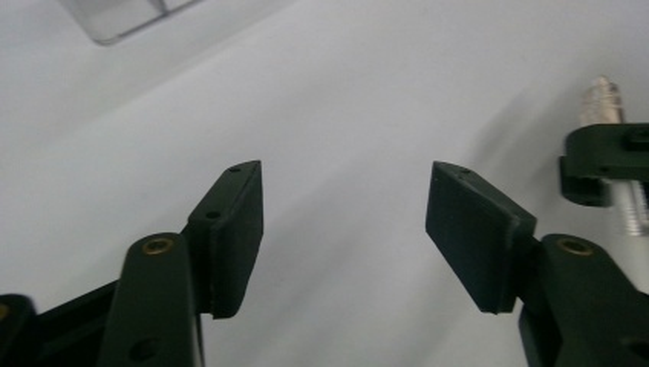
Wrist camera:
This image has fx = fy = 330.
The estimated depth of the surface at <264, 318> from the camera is 15.6 centimeters.
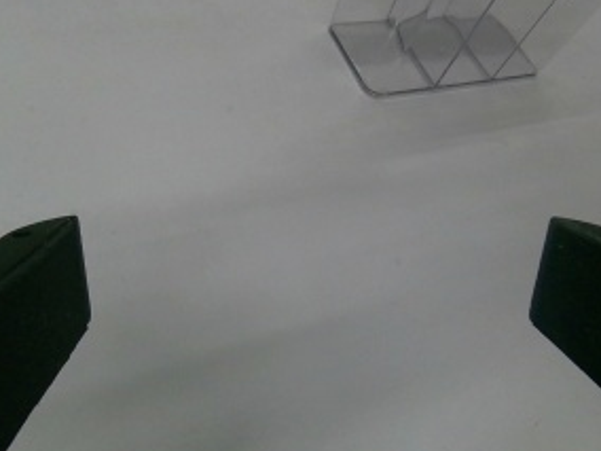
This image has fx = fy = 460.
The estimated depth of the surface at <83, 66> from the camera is 21.2 centimeters.
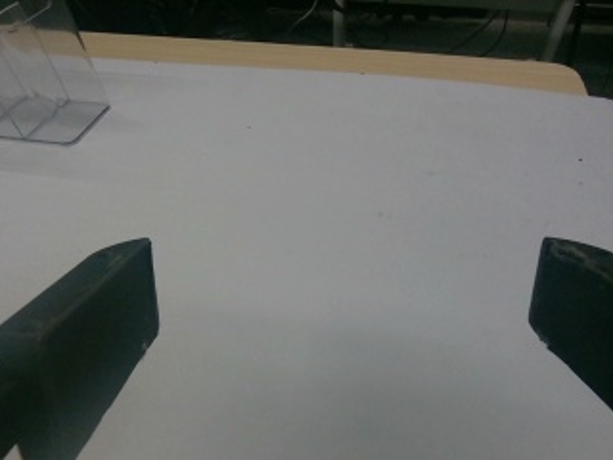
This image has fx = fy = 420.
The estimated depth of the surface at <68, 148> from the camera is 31.0 centimeters.
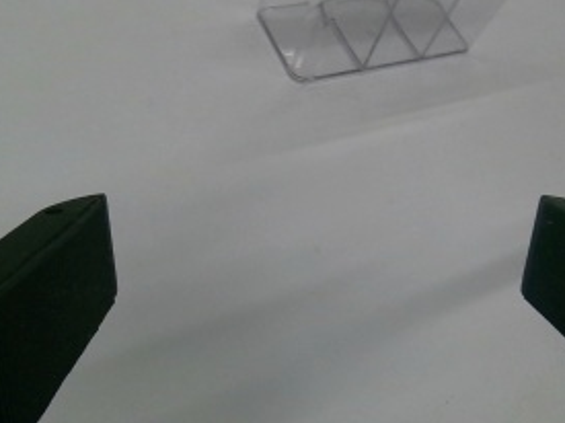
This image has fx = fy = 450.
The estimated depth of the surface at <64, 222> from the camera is 8.0 centimeters.
